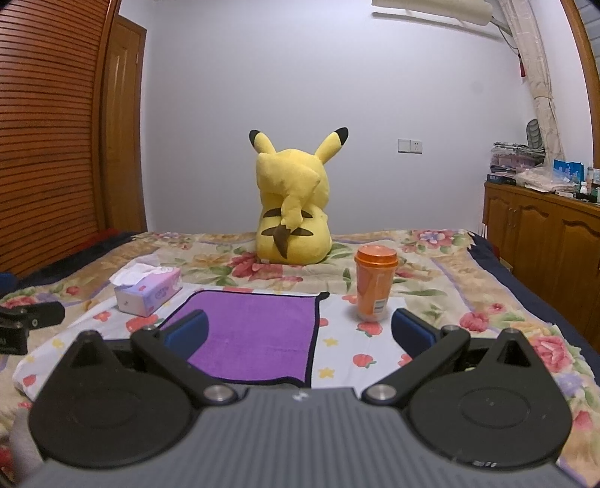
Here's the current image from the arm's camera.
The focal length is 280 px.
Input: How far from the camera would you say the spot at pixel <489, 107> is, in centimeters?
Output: 147 cm
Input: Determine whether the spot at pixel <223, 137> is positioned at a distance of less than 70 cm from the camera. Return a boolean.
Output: false
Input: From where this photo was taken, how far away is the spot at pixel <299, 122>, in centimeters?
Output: 169 cm
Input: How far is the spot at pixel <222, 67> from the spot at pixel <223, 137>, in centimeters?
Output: 53 cm
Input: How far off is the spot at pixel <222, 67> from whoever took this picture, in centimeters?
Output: 161 cm
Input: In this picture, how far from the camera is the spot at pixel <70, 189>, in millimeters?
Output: 745 mm
